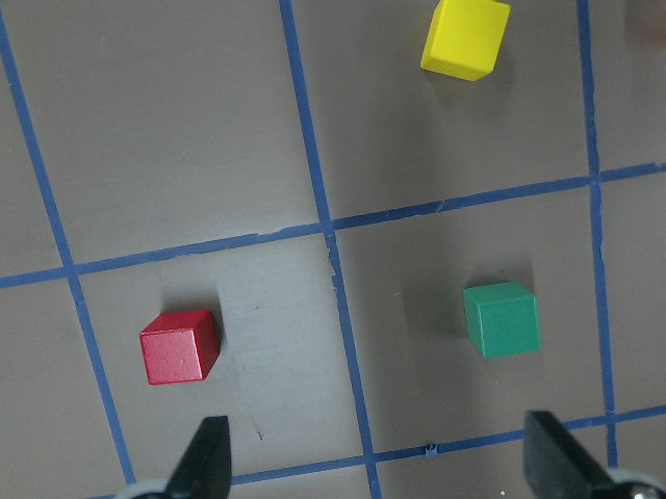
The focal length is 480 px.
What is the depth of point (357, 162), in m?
0.42
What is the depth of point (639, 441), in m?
0.48
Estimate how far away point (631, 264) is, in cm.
44.3
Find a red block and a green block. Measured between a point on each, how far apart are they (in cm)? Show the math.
Red block: at (179, 342), depth: about 40.5 cm
Green block: at (501, 311), depth: about 39.9 cm
Difference in the image plane: about 26.9 cm
Depth difference = 40.5 - 39.9 = 0.6 cm
Distance = sqrt(difference in the image plane^2 + depth difference^2) = sqrt(26.9^2 + 0.6^2) = 26.9 cm
